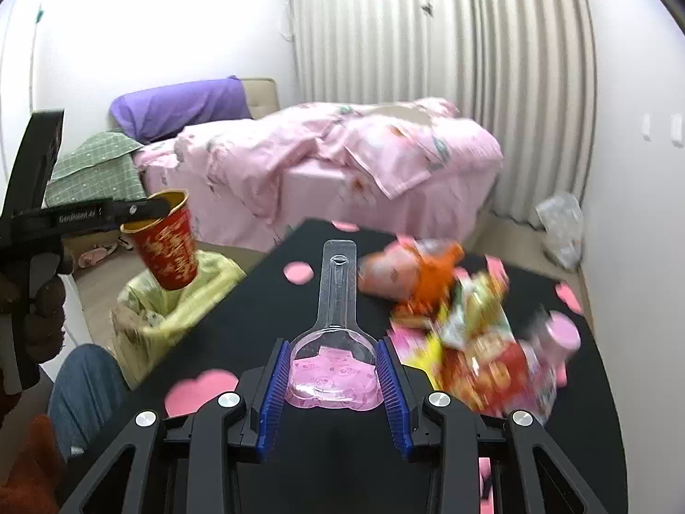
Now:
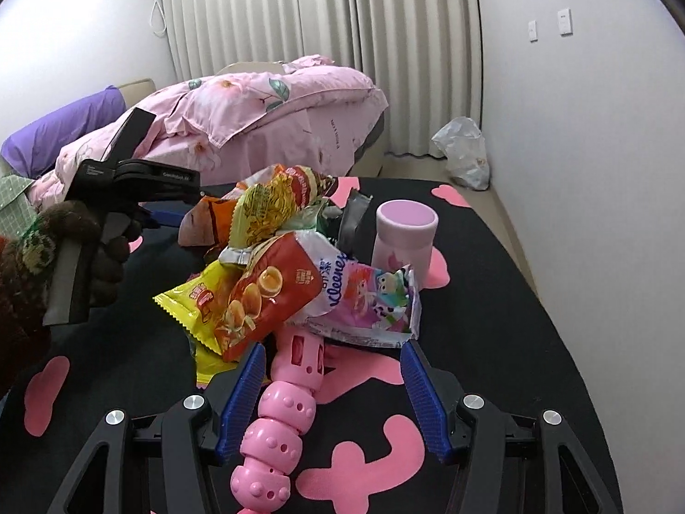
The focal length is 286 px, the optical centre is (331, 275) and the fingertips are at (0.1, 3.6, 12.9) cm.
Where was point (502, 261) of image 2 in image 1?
[598, 364]
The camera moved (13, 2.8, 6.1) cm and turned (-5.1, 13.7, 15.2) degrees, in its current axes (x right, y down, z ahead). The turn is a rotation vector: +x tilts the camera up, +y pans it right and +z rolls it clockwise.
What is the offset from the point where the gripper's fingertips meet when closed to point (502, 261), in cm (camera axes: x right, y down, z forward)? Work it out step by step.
In image 1: (598, 364)
Lens distortion: too large to triangulate
Depth by eye ≈ 27.3 cm
Right of the camera ≈ 18.8 cm
Down from the camera ≈ -1.6 cm
Offset = (right, down, depth) − fingertips = (18.8, -1.6, 27.3) − (0.1, 3.6, 12.9) = (18.7, -5.2, 14.4) cm
Between the fingers? no
